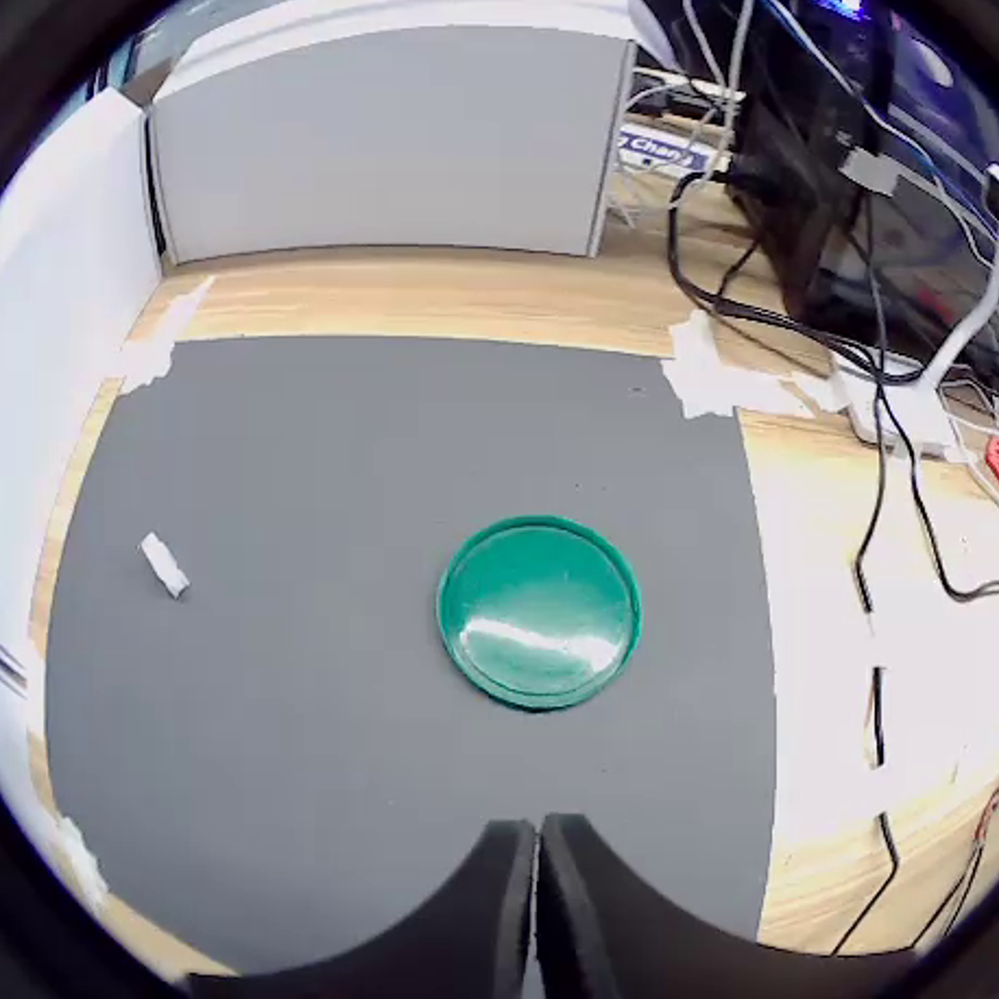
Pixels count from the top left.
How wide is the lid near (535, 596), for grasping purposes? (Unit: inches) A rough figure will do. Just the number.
3
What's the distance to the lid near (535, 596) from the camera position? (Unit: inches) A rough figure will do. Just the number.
10
